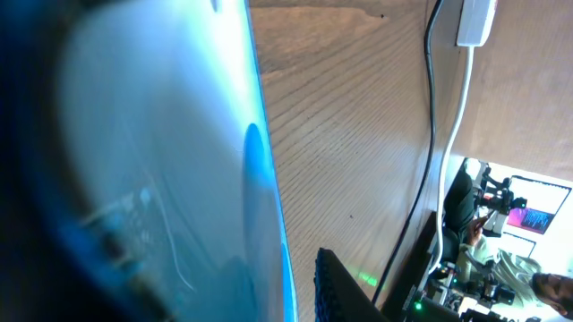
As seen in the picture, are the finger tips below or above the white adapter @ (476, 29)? below
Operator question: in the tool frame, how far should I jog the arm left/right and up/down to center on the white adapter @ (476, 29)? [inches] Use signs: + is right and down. (+7.9, -2.5)
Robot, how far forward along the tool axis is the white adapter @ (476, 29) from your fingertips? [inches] 10.5
